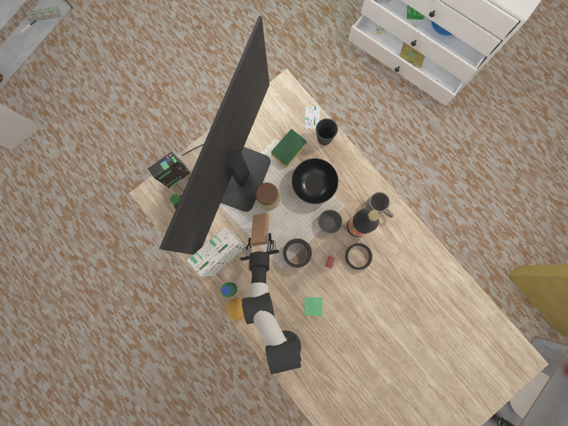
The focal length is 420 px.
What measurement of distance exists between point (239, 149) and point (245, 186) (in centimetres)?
20.0

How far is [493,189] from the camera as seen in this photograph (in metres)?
2.41

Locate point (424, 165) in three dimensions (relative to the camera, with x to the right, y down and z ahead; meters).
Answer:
(0.825, -0.276, 2.438)

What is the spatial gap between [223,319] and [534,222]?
1854mm

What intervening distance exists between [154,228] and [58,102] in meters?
0.98

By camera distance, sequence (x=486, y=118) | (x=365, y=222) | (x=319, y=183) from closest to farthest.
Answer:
(x=365, y=222), (x=319, y=183), (x=486, y=118)

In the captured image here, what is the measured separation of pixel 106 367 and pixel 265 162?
160.6cm

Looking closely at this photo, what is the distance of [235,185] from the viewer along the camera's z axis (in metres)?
1.49

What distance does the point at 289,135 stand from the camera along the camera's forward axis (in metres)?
1.49

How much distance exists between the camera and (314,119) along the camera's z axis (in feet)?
5.02

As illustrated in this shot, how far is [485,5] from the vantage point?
1.78 metres

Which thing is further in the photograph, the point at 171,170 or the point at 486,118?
the point at 486,118

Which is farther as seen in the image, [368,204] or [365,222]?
[368,204]

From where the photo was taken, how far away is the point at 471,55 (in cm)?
219.1

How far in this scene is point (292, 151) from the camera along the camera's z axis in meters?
1.48

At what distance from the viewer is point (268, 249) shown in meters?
1.32

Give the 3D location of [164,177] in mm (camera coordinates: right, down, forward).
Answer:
(-399, -117, 1391)
